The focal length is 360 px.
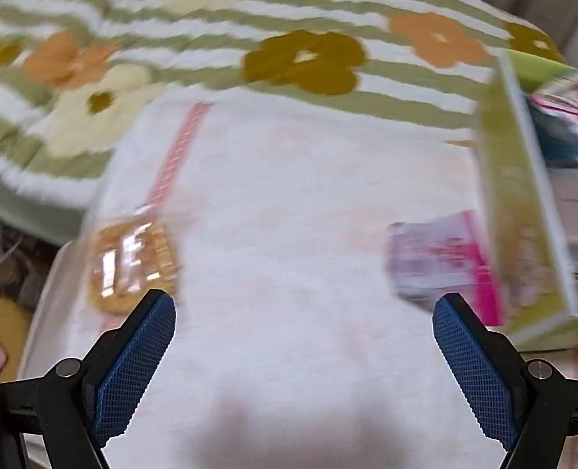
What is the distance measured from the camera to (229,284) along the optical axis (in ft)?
1.03

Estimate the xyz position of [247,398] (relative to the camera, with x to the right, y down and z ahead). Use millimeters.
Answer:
(-35, 133, 268)

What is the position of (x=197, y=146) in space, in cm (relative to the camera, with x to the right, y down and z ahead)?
(-10.2, -9.6, 38.0)

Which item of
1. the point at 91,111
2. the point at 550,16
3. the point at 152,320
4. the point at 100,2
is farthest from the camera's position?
the point at 550,16

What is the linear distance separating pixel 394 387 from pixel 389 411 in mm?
22

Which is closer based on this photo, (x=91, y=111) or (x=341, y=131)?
(x=341, y=131)

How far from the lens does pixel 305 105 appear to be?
26.18 inches

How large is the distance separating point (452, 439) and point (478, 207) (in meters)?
0.25

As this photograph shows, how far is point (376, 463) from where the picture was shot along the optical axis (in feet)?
0.80

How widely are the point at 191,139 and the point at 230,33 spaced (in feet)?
1.77

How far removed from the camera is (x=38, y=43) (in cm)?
64.1

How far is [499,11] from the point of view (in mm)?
936

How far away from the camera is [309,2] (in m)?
0.86

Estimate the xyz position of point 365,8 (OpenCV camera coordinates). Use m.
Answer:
(0.214, -0.640, 0.856)

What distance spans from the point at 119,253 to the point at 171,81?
1.665 feet

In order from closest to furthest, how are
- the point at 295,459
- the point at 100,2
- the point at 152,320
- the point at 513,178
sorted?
the point at 152,320 → the point at 295,459 → the point at 513,178 → the point at 100,2

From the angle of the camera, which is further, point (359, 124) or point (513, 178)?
point (359, 124)

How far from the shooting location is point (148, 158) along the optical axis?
1.211 ft

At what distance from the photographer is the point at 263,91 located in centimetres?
66.7

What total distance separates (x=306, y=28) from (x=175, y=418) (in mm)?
866

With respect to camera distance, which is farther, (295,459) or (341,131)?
(341,131)

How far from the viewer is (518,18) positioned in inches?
36.98

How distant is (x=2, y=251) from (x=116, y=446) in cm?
99.2
